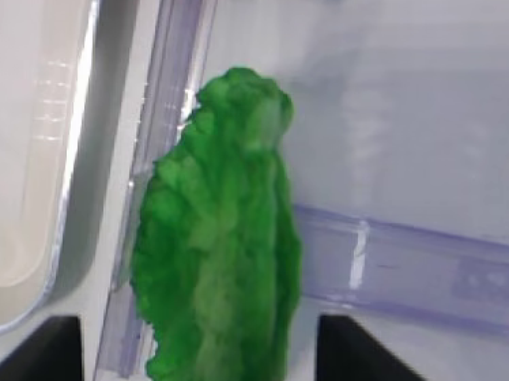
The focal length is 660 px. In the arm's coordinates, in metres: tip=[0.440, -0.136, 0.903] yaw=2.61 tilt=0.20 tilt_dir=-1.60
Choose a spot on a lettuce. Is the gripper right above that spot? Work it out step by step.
Lettuce: at (222, 327)
Where the gripper would land: (210, 305)
Error right in the picture ≈ 0.003 m
Error up in the picture ≈ -0.003 m
Picture right, in the arm's axes = (cos(yaw), sin(yaw)) = (cos(2.61), sin(2.61)) = (-0.862, 0.507)
Picture up, in the arm's axes = (-sin(yaw), cos(yaw)) = (-0.507, -0.862)
Move = error right · picture right + error up · picture up = 0.003 · (-0.862, 0.507) + (-0.003) · (-0.507, -0.862) = (-0.001, 0.004) m
New position = tip + move = (0.440, -0.136) + (-0.001, 0.004) = (0.439, -0.132) m
Distance to move = √((-0.001)² + 0.004²) = 0.004 m
Lined up (within 0.02 m)? 0.004 < 0.02, so yes
